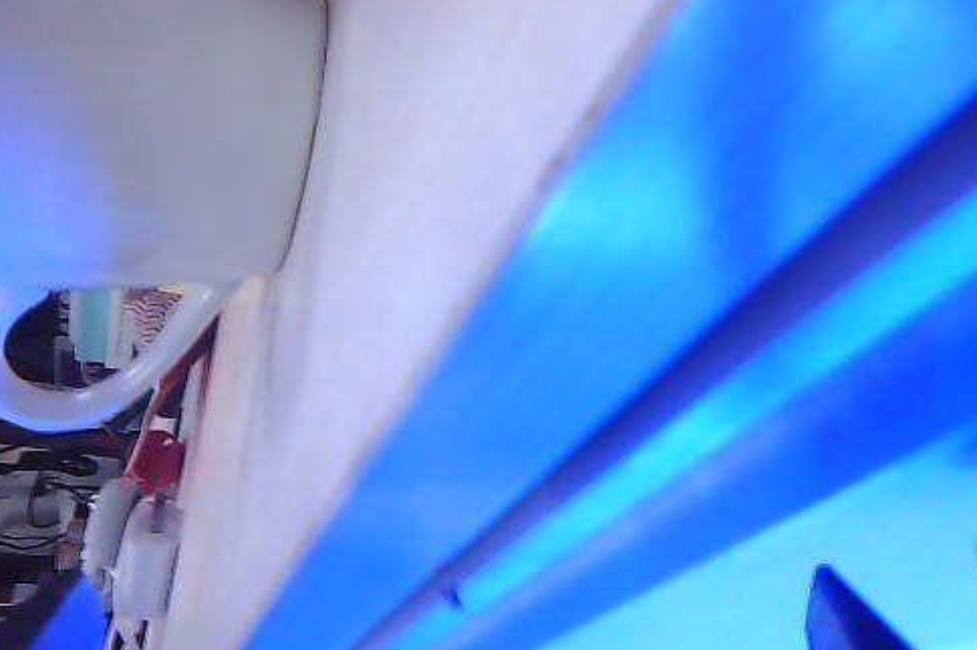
For alignment with the mug handle, is a left correction of the hand required? Answer: Yes
Along the approach axis only, how far from the fingertips to the mug handle? Roughly is fine. Answer: Around 0.11 m
